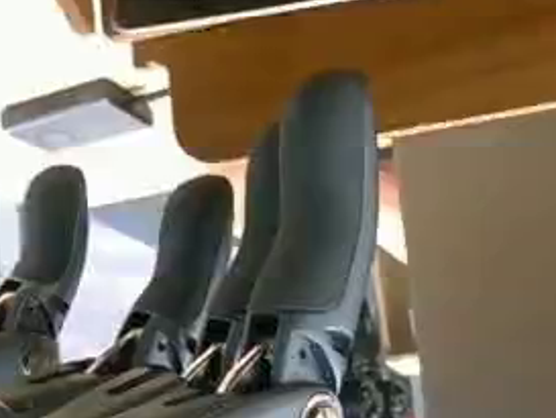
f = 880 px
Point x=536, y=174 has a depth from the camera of 32.1cm.
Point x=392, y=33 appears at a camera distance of 18.9cm.
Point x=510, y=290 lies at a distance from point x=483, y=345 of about 2.2cm.
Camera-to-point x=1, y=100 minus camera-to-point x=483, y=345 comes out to 18.3cm.
